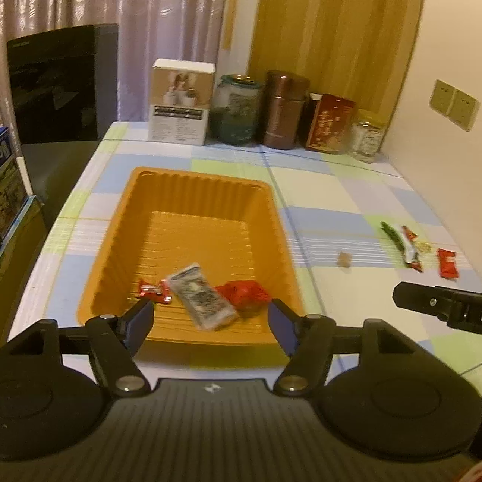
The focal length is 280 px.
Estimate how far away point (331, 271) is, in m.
0.394
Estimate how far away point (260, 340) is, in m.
0.232
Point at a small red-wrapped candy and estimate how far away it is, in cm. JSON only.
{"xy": [154, 290], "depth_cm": 31.3}
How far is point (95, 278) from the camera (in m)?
0.252
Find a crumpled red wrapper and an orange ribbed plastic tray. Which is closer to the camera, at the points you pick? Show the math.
Crumpled red wrapper: at (245, 293), depth ~ 29.7 cm
Orange ribbed plastic tray: at (204, 208), depth ~ 43.9 cm
Compare the depths: 29.7 < 43.9
Closer to the camera: crumpled red wrapper
